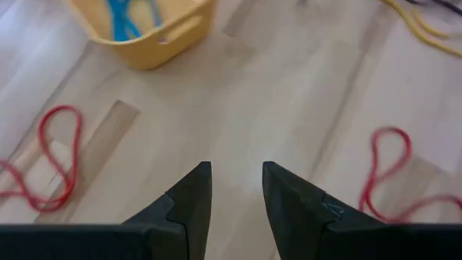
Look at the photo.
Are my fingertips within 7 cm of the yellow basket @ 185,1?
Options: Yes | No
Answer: No
